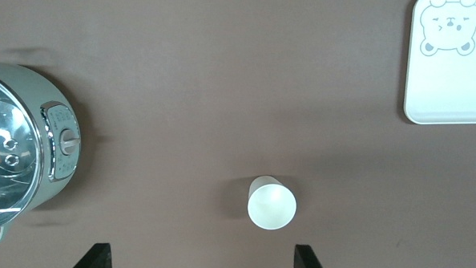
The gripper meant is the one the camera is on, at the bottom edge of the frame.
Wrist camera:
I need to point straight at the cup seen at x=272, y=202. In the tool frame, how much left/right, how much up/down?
3.5 inches right, then 2.3 inches down.
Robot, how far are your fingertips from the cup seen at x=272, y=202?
Around 13.5 inches.
